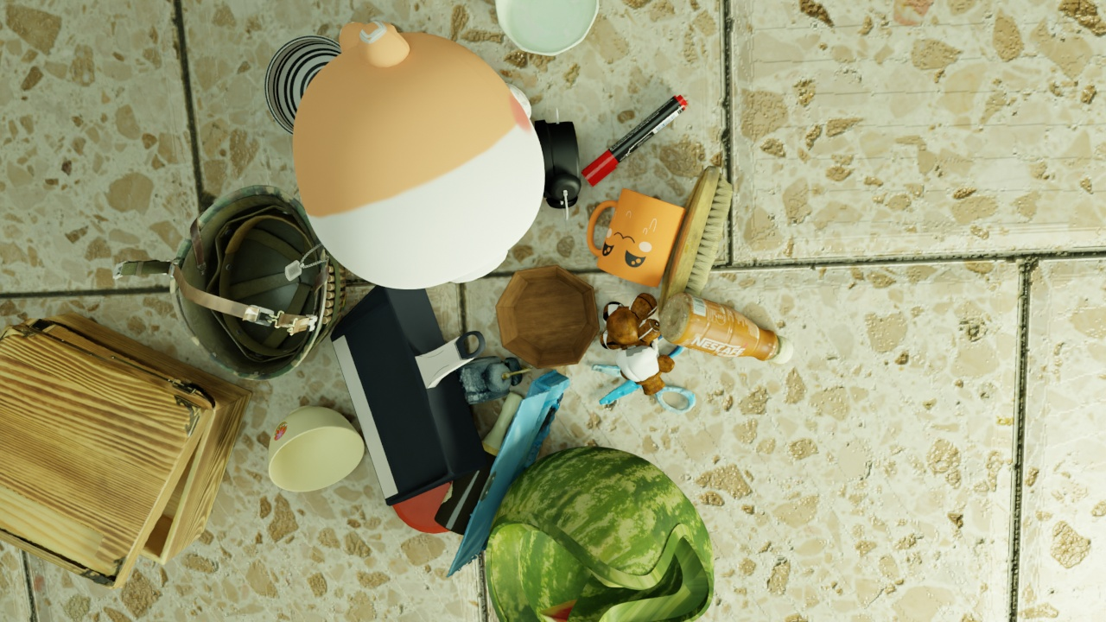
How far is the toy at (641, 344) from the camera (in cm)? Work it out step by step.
Opposite edges: (623, 305), (649, 395)
Real size across the view ≈ 11.2 cm
Apparent size = sqrt((649 - 623)^2 + (395 - 305)^2) = 94 px
Focal length ≈ 790 px
Depth = focal length * real size / apparent size = 790 * 11.2 / 94 = 94.1 cm
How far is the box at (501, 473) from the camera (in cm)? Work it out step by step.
Opposite edges: (554, 370), (459, 570)
Real size across the view ≈ 26.3 cm
Apparent size = sqrt((554 - 459)^2 + (570 - 370)^2) = 221 px
Depth = focal length * real size / apparent size = 790 * 26.3 / 221 = 94.0 cm
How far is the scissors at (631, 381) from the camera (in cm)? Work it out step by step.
Opposite edges: (598, 402), (695, 396)
Real size across the view ≈ 12.0 cm
Apparent size = sqrt((695 - 598)^2 + (402 - 396)^2) = 97 px
Depth = focal length * real size / apparent size = 790 * 12.0 / 97 = 97.7 cm
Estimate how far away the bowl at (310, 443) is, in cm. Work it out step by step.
Opposite edges: (268, 449), (364, 449)
Real size across the view ≈ 12.2 cm
Apparent size = 364 - 268 = 96 px
Depth = focal length * real size / apparent size = 790 * 12.2 / 96 = 100.4 cm
